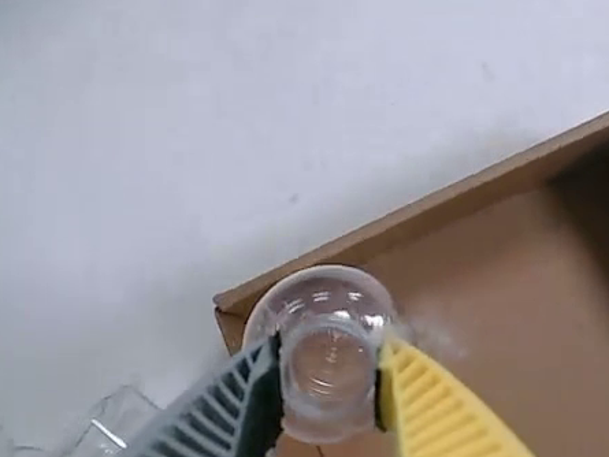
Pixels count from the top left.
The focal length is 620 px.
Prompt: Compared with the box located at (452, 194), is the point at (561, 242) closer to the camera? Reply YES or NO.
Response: NO

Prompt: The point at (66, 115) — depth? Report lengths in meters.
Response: about 0.282 m

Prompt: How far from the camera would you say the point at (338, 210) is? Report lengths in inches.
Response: about 10.1 in

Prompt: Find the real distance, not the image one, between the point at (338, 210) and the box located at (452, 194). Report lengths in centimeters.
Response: about 6.4 cm

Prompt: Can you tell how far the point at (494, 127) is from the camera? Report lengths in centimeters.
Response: about 25.3 cm

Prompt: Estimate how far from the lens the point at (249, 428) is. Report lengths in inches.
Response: about 4.2 in

